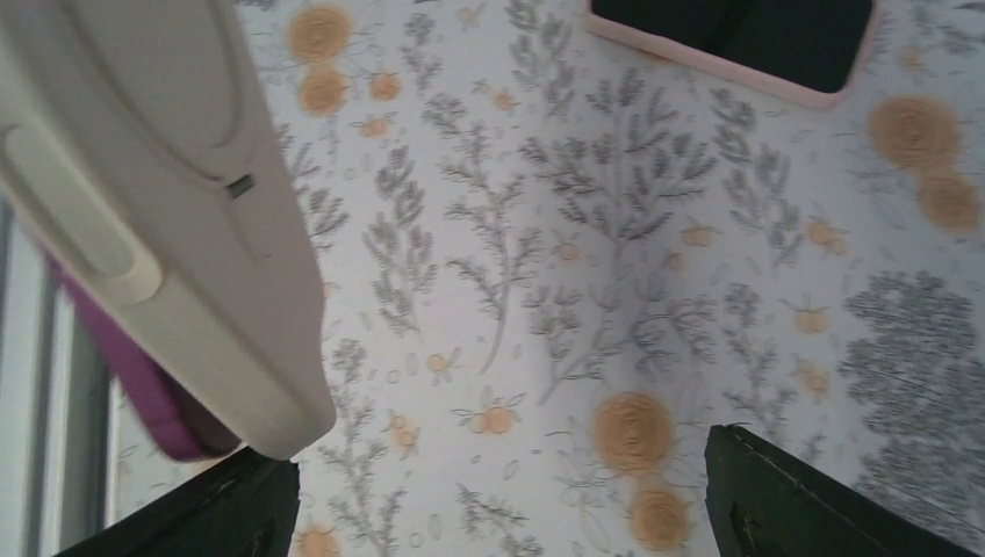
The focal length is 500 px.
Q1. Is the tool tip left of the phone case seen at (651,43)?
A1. yep

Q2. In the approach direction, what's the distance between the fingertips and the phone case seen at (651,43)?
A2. 23.9 centimeters

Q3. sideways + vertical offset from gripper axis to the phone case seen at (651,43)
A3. right by 7.9 centimeters and up by 7.4 centimeters

